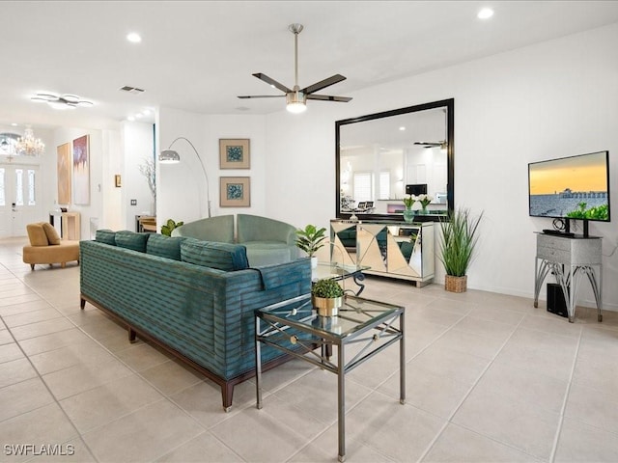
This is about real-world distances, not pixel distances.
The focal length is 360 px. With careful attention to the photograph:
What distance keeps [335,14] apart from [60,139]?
1049 centimetres

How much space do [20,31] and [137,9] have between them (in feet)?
4.70

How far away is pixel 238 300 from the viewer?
2.00m

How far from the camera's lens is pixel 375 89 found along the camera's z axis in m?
5.39

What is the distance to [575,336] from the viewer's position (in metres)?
2.99

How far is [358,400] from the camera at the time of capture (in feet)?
6.70

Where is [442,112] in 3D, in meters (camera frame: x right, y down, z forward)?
(1.77, -1.57, 4.73)

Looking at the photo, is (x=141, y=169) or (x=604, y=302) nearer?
(x=604, y=302)

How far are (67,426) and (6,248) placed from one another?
30.2 ft

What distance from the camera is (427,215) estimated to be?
16.2 feet

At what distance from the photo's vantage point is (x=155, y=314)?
2.54m

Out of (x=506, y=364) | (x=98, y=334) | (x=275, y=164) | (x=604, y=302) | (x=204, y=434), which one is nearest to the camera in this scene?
(x=204, y=434)

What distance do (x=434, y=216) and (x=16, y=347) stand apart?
4.63 metres

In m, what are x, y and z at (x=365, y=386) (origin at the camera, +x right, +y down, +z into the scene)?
(0.35, 0.95, 2.21)

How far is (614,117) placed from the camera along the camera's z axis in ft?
11.6

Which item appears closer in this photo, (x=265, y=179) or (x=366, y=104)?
(x=366, y=104)

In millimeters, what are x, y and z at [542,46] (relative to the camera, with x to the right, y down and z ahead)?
(2555, -2026, 3930)

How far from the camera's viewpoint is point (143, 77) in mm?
4961

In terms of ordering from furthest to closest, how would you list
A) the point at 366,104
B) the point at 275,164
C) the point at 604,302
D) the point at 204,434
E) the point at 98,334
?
the point at 275,164, the point at 366,104, the point at 604,302, the point at 98,334, the point at 204,434

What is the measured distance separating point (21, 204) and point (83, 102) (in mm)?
6940

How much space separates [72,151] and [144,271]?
913cm

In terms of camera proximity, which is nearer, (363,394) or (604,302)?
(363,394)

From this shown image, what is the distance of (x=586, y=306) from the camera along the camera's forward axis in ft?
12.4
